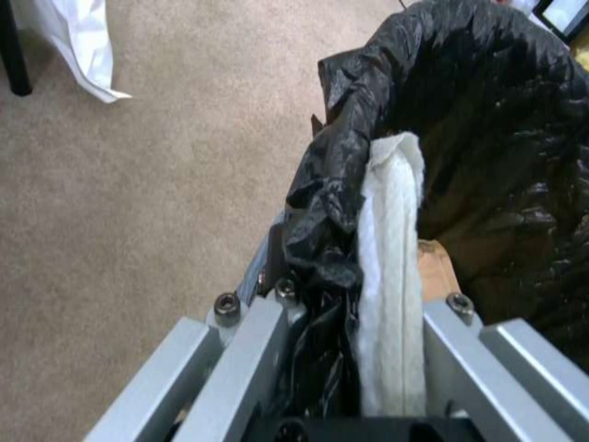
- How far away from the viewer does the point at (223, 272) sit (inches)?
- 19.4 in.
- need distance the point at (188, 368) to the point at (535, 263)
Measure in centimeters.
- 22.0 cm.
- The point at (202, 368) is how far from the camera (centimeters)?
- 8.0 cm.
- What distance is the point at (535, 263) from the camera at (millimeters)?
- 195 mm.
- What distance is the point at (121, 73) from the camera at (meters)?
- 0.572 m.
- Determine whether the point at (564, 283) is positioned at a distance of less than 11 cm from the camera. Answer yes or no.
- No.
